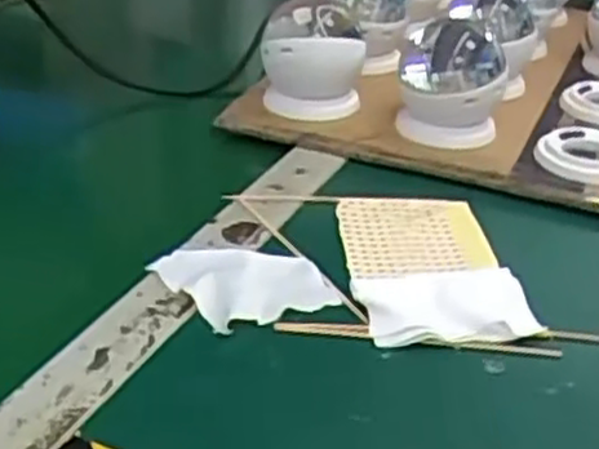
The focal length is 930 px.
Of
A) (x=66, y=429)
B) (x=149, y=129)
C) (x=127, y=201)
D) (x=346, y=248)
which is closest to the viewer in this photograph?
(x=66, y=429)

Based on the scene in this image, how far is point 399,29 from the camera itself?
0.817m

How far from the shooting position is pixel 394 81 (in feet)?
2.500

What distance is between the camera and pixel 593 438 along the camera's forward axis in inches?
28.51

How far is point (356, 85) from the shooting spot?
0.750 m

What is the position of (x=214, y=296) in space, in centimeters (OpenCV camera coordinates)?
(-4.5, 3.8, 49.7)

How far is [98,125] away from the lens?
1200mm

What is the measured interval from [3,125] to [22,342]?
0.386 meters

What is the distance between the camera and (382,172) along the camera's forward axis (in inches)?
25.83

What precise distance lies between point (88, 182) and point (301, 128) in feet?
2.311

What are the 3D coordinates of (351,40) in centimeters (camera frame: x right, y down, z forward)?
(3.9, -13.7, 69.1)

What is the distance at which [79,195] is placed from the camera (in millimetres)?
1357

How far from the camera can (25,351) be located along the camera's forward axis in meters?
1.455

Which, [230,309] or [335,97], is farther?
[335,97]

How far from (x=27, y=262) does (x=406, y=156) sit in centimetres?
84.2

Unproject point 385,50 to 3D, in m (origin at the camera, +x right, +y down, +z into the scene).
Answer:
(0.075, -0.152, 0.810)

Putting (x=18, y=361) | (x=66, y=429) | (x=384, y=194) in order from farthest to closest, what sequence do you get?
1. (x=18, y=361)
2. (x=384, y=194)
3. (x=66, y=429)

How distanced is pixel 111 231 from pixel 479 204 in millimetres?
827

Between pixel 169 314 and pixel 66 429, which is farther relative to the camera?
pixel 169 314

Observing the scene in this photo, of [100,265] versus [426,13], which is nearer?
[426,13]

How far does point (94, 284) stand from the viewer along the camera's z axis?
1409mm

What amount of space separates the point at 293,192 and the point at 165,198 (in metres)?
0.726

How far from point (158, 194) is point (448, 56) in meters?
0.729
